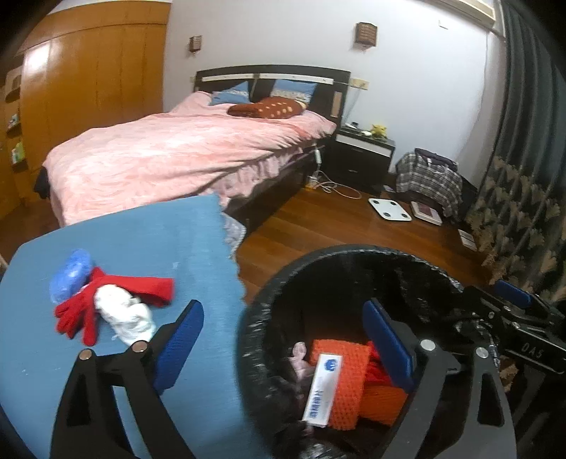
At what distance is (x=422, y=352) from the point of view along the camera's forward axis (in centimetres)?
6.3

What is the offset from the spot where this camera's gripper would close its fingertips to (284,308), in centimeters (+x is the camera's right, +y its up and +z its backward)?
(0.2, -4.6, -12.0)

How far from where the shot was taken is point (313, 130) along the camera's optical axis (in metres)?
1.395

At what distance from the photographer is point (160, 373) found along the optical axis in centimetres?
6.0

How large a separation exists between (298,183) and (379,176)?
68.4 cm

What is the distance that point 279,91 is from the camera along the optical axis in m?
1.667

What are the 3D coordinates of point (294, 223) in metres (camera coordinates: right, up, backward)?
(0.071, 0.104, -1.269)

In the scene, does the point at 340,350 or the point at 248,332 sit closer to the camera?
the point at 248,332

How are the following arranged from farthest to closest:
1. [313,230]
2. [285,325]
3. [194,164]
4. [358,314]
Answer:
1. [313,230]
2. [194,164]
3. [358,314]
4. [285,325]

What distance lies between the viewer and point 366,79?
1446 millimetres

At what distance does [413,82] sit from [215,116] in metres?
1.703

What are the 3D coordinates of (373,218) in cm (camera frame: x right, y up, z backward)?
(63.2, 16.1, -141.3)

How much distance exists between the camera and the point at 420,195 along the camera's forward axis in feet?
5.193

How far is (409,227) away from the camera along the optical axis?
1.373m

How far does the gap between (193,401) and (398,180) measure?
6.345ft

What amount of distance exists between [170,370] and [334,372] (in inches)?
9.48

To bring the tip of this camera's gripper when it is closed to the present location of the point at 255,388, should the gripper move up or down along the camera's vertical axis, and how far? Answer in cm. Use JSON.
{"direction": "down", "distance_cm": 8.7}

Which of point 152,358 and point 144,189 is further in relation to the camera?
point 144,189

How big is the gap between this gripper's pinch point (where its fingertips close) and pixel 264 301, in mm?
103

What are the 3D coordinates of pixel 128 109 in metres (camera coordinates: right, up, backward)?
(-2.187, 1.873, -2.069)

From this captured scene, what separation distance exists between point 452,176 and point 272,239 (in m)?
1.593

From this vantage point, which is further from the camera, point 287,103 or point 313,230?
point 287,103

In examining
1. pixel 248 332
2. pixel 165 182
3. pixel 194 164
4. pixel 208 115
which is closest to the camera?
pixel 248 332

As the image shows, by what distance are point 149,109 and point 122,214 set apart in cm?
328.4

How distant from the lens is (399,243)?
1.217 metres

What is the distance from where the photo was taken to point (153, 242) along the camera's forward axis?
0.309m

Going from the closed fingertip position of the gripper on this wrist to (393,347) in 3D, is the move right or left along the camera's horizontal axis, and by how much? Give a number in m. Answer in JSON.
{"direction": "right", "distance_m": 0.046}
